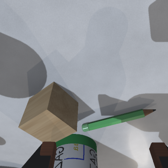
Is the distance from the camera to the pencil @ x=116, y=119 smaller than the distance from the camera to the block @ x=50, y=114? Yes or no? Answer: no
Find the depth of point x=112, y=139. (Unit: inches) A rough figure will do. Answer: 10 in
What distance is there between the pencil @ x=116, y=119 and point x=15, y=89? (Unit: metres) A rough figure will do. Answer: 0.12 m
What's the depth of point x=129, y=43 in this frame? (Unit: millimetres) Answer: 151 mm
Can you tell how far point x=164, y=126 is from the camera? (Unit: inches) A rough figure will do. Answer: 9 in
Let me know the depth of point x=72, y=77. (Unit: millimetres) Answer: 176 mm
